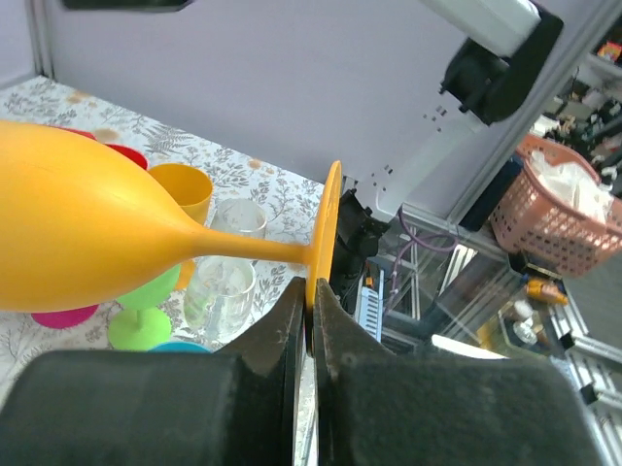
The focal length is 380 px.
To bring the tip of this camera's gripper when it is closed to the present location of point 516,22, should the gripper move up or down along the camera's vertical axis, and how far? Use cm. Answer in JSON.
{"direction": "up", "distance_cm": 24.9}

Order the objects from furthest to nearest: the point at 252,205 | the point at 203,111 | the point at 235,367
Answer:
the point at 203,111 > the point at 252,205 > the point at 235,367

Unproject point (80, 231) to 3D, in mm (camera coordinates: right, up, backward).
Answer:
(-76, 2, -122)

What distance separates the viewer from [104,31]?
80.5cm

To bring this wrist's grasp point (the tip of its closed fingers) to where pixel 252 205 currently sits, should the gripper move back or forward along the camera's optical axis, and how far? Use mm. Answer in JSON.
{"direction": "forward", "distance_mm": 304}

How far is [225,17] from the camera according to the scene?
748 millimetres

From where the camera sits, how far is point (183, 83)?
2.772ft

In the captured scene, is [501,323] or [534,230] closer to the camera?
[501,323]

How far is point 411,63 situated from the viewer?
744mm

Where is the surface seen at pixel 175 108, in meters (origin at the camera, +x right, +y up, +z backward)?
(-0.324, 0.305, -0.881)

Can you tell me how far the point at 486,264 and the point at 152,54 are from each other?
0.880m

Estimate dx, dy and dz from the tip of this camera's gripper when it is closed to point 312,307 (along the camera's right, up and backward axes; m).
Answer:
(0.004, -0.002, 0.034)

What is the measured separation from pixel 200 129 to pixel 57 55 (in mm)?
359

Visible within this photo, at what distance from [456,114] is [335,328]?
467mm

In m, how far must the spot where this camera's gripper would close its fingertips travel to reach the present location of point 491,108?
0.420

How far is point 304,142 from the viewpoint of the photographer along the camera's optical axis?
881 mm

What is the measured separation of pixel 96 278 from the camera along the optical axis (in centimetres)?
13.0

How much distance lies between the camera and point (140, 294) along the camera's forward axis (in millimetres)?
382

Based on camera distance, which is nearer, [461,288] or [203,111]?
[461,288]

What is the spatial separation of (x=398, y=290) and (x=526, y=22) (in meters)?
0.450

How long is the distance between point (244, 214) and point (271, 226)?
0.881 ft

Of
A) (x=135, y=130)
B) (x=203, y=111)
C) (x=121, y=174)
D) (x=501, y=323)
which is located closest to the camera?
(x=121, y=174)

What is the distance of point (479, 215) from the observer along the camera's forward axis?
35.62 inches

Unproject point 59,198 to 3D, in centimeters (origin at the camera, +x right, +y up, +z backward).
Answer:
(-8.1, 1.3, -12.0)

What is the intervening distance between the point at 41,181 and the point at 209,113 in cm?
81.9

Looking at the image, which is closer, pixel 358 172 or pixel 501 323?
pixel 501 323

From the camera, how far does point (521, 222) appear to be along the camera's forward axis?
2.804 feet
